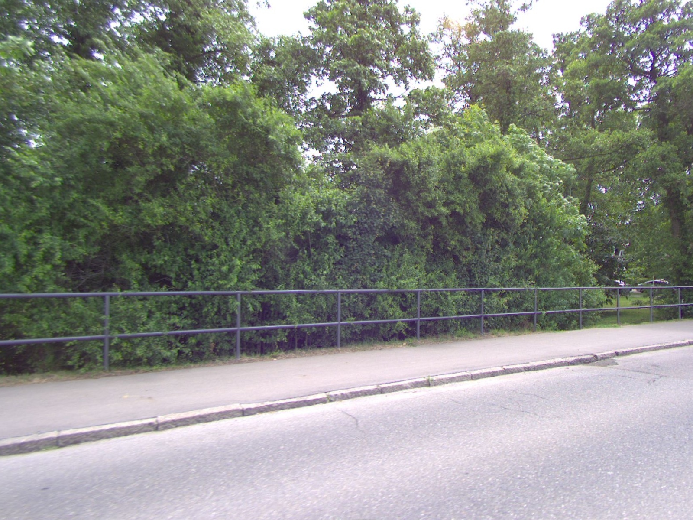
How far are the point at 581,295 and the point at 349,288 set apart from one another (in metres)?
8.14

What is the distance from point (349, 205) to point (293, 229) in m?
1.35

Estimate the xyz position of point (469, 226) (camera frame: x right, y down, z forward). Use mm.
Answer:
(3021, -788, 10362)

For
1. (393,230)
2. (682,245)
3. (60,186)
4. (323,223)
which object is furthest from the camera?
(682,245)

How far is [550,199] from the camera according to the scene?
11594 millimetres

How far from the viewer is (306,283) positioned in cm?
827

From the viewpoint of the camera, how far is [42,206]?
252 inches

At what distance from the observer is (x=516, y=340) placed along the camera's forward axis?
9049mm

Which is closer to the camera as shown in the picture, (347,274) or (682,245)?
(347,274)

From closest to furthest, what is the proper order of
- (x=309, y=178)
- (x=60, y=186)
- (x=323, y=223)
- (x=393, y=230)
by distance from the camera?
(x=60, y=186) → (x=323, y=223) → (x=309, y=178) → (x=393, y=230)

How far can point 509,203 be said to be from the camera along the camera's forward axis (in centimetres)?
1051

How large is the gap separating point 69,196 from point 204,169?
2060 mm

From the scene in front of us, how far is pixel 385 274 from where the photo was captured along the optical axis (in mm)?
9130

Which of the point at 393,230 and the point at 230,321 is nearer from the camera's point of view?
the point at 230,321

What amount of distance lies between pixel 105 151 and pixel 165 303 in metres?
2.66

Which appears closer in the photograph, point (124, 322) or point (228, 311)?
point (124, 322)

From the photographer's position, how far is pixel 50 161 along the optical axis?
681cm

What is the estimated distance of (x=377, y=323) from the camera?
9023 mm

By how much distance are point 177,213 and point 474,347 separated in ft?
19.5

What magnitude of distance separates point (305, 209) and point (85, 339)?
4.00m

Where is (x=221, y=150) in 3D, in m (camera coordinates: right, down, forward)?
(-2.11, -1.78, 7.34)

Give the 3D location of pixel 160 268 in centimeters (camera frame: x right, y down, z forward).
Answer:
(-313, 14, 738)

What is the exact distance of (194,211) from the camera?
7231mm
